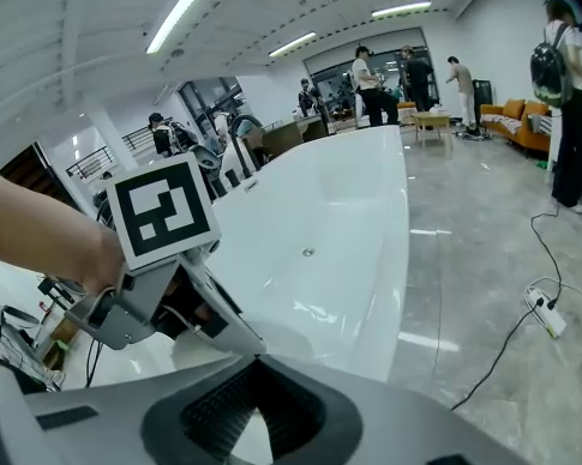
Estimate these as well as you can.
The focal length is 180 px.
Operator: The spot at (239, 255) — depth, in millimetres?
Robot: That's 769 millimetres.
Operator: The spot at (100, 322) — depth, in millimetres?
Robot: That's 86 millimetres.
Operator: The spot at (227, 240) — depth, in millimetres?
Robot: That's 737 millimetres.
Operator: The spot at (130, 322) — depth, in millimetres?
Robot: That's 95 millimetres.
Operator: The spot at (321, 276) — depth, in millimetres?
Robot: That's 788 millimetres.
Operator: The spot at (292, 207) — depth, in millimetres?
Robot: That's 1087 millimetres.
